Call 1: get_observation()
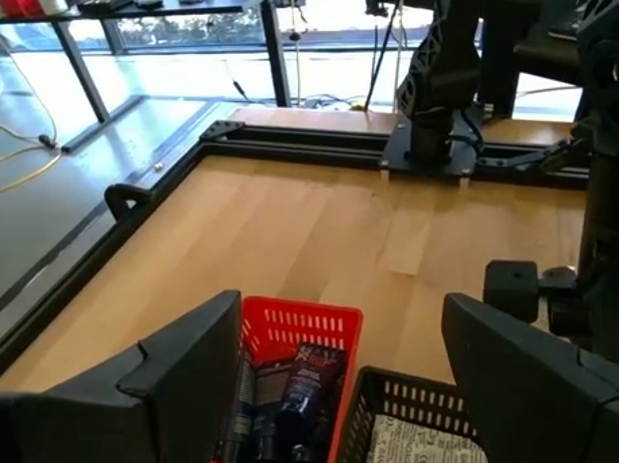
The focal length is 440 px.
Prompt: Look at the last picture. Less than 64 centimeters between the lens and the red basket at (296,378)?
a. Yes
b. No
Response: a

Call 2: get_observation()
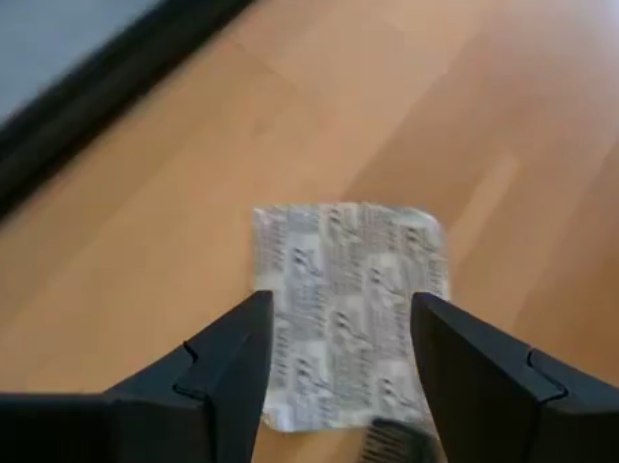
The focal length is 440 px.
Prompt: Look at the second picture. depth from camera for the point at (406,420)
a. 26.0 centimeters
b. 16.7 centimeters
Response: b

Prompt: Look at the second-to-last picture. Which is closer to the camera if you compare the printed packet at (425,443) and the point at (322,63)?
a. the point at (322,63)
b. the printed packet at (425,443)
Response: b

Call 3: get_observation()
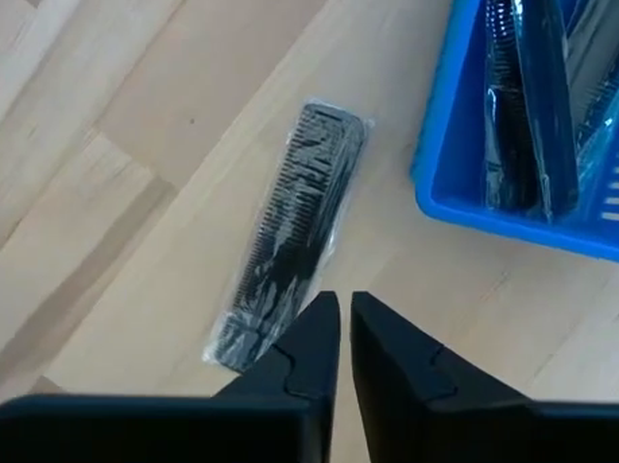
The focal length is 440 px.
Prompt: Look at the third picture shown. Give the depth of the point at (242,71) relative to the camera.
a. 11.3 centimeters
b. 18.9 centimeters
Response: b

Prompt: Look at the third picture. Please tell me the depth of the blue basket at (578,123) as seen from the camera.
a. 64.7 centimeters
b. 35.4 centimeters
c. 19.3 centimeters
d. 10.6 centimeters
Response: c

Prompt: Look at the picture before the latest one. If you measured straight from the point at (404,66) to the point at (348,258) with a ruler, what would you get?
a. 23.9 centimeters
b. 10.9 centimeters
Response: b

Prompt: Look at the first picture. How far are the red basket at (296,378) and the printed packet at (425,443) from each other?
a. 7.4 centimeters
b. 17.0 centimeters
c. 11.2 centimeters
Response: c

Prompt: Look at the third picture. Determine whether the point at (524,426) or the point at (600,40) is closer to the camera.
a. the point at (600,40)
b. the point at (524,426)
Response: b

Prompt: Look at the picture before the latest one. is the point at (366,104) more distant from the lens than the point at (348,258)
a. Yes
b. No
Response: a

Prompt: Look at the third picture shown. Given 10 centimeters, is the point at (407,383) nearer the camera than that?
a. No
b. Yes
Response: b

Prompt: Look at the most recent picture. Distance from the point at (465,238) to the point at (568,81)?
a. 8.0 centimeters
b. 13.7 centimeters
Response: a

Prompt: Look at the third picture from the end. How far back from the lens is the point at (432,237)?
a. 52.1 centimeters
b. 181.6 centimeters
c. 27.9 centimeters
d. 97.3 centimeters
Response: a

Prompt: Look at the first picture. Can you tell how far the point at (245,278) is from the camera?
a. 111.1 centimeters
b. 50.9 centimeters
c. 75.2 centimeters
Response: b

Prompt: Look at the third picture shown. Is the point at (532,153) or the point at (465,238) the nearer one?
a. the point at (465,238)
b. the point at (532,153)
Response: b

